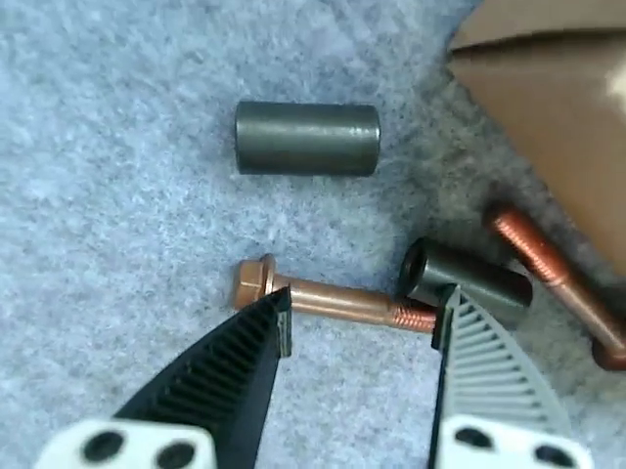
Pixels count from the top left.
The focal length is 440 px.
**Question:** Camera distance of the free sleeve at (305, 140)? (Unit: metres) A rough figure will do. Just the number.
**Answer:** 0.10

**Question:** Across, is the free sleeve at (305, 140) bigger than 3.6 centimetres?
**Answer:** no

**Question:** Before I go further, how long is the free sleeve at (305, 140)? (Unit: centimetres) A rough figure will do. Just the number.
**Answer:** 3

